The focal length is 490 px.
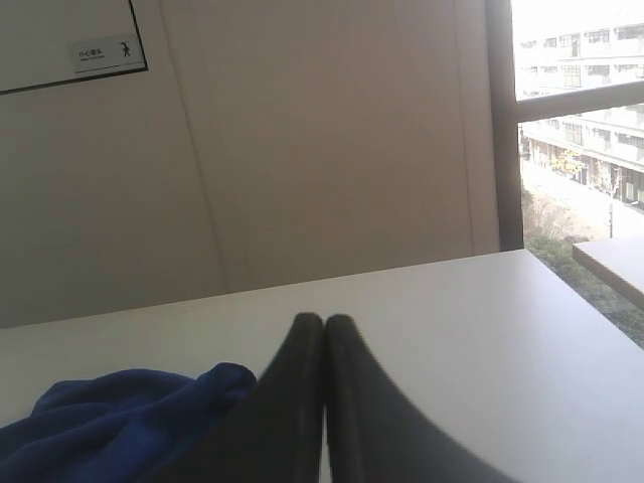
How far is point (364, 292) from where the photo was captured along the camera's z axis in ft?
2.359

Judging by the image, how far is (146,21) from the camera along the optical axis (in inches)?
35.70

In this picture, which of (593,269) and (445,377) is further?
(593,269)

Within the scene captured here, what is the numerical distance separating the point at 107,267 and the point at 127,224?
0.340 feet

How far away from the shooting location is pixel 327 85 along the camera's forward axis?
953mm

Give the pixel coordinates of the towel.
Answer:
[122,413]

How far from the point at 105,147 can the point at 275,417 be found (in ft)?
3.261

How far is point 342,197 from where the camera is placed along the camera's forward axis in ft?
3.371

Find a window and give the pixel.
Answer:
[584, 152]

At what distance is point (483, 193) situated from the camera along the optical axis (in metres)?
1.063

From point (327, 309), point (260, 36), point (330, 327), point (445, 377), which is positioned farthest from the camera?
point (260, 36)

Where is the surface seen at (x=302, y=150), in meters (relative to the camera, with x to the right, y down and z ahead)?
(-0.037, -0.139, 0.986)

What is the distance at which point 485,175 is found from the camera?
1.049 metres

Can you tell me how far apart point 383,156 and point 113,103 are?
532mm

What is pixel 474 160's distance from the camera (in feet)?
3.390

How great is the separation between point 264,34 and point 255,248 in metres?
0.420

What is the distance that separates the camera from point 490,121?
100.6 cm

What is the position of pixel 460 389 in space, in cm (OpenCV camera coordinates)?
(13.1, 16.0, 46.9)

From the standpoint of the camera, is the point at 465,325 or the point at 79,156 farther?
the point at 79,156
